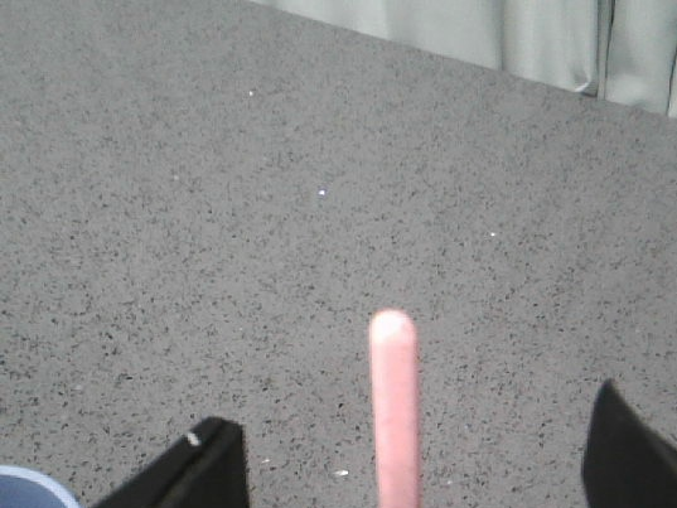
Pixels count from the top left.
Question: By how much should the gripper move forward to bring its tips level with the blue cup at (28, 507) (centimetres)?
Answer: approx. 5.8 cm

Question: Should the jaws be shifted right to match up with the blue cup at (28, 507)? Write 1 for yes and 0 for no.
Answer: 0

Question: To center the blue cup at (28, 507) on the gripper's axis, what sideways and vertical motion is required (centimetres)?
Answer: left by 11.8 cm; down by 6.0 cm

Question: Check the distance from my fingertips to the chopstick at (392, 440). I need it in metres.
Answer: approx. 0.015 m

